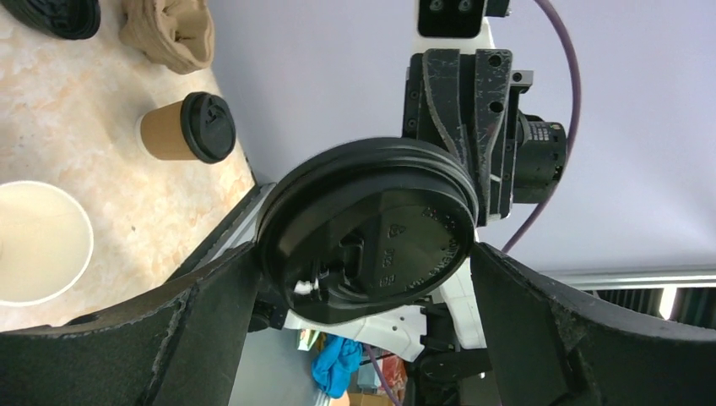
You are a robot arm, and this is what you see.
The real-world width of the lidded cup is close to 7.8 centimetres.
The real-world width of the round black lid is close to 8.3 centimetres.
When the round black lid and the loose black disc are compared by distance to the camera, the closer is the round black lid.
